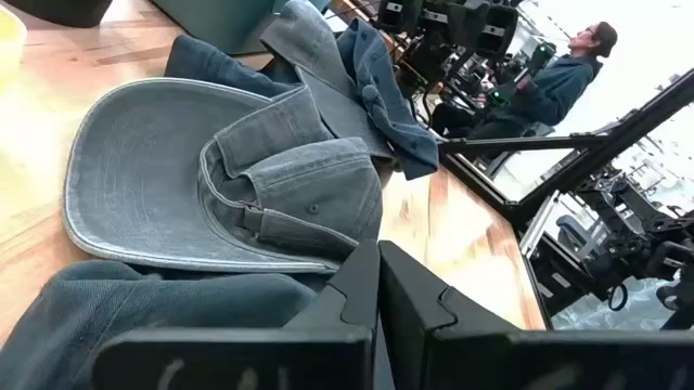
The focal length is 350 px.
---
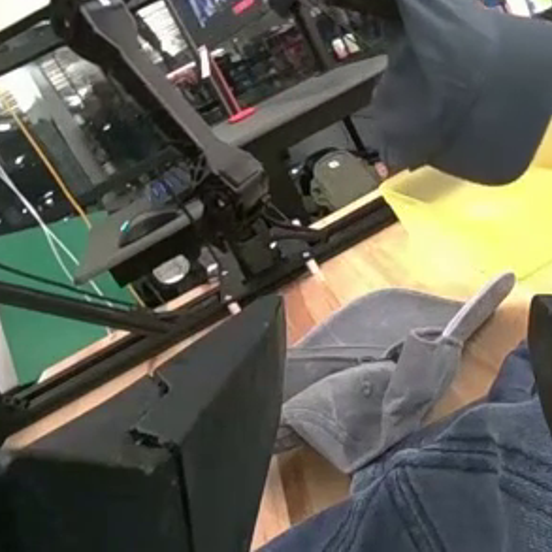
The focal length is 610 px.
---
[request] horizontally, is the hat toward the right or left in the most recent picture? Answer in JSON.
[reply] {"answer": "right"}
